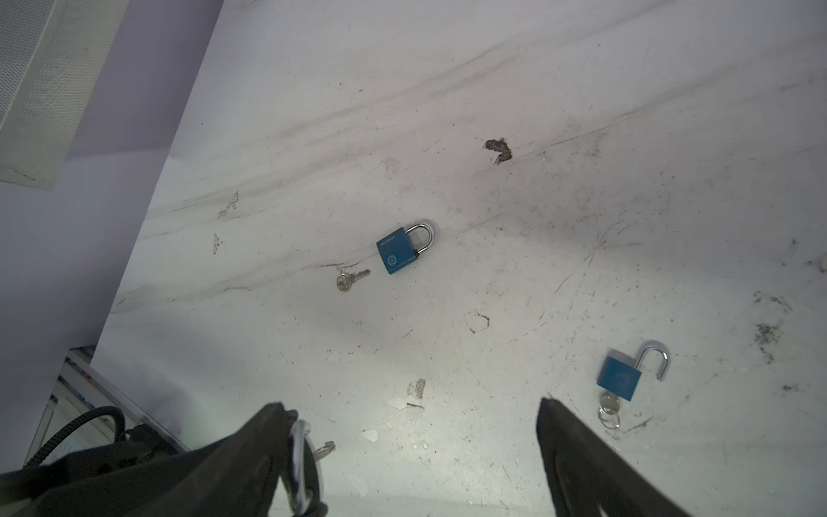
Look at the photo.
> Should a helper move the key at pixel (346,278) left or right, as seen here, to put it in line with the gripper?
right
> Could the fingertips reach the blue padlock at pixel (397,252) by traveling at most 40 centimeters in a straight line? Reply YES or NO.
YES
